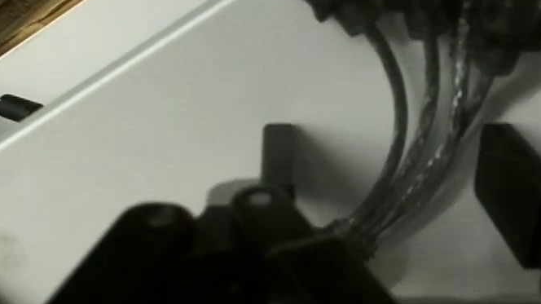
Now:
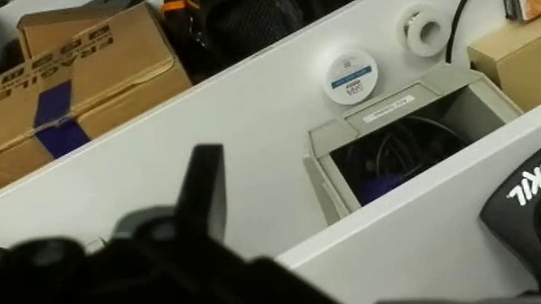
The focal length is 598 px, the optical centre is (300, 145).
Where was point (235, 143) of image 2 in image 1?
out of view
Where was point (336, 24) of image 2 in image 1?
out of view
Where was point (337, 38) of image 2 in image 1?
out of view
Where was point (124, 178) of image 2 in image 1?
[182, 8]
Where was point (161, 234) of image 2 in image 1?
on the gripper
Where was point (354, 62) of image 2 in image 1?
out of view
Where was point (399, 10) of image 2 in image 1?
out of view
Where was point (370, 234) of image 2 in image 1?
out of view
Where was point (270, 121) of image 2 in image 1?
out of view
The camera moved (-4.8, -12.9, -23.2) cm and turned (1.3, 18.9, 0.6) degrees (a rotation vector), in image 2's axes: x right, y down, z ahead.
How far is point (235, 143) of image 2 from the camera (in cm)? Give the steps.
Match in image 1: out of view, so can't triangulate
Estimated depth ≈ 66.4 cm
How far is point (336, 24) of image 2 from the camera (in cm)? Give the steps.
Match in image 1: out of view, so can't triangulate
Estimated depth ≈ 64.3 cm
